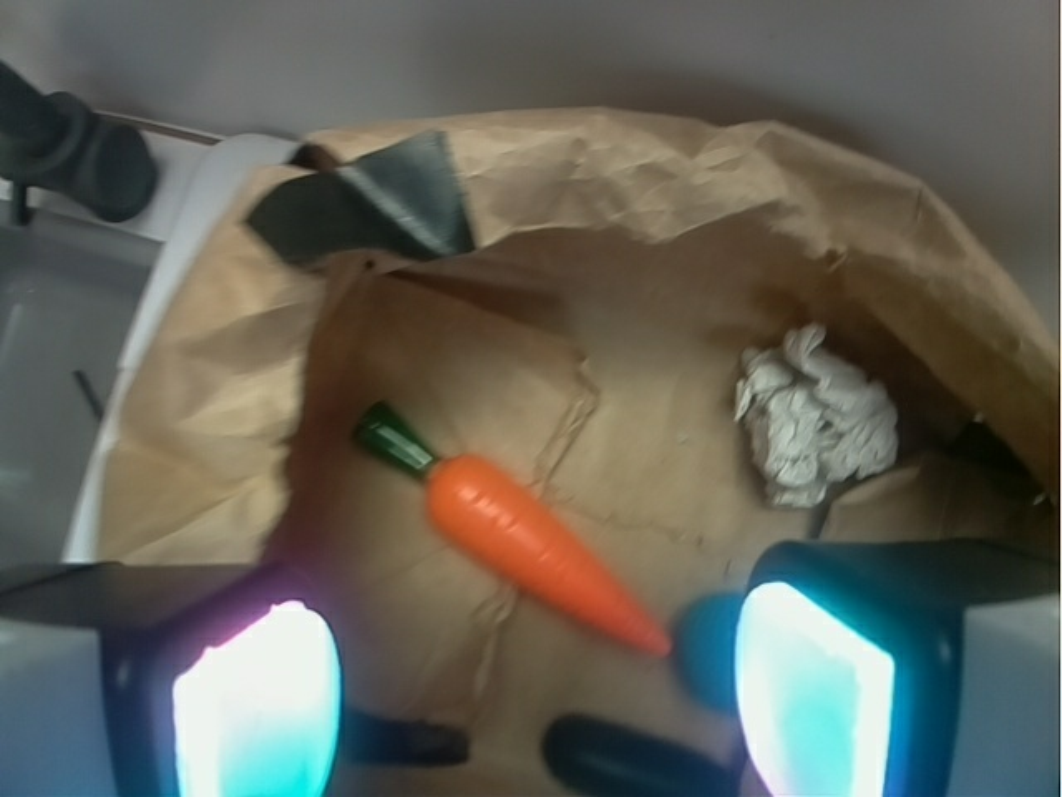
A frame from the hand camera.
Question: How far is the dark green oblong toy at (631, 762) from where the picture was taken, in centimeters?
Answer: 17.7 centimeters

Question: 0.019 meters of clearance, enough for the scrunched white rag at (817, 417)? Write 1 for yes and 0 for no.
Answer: 0

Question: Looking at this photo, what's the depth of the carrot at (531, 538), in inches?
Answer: 7.0 inches

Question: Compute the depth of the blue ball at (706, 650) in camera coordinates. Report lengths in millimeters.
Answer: 182 millimeters

